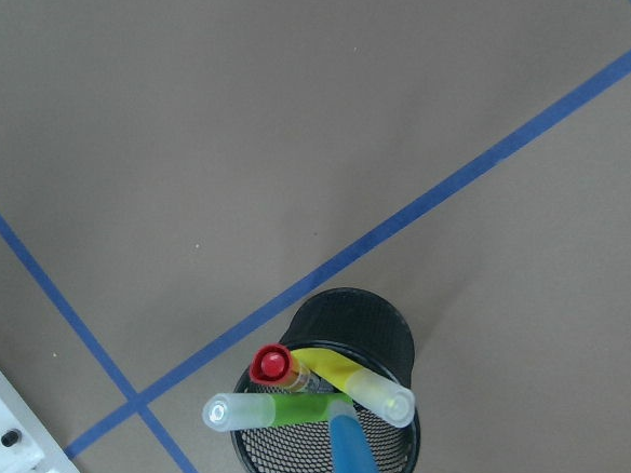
Need the camera-distance difference: point (572, 14) minus point (363, 361). I need it in millimetres.

40

Find the depth of point (499, 364). I need it in millimetres.

320

Estimate how far from the lens point (498, 256) is. I need it in millimetres.

309

Need depth of point (228, 106) from the camera. I need it in millimetres.

328

Please tell me the depth of point (428, 379) as seen from the camera. I need it in millimetres.

331

How far does the camera sit from point (196, 275), in millimetres?

352

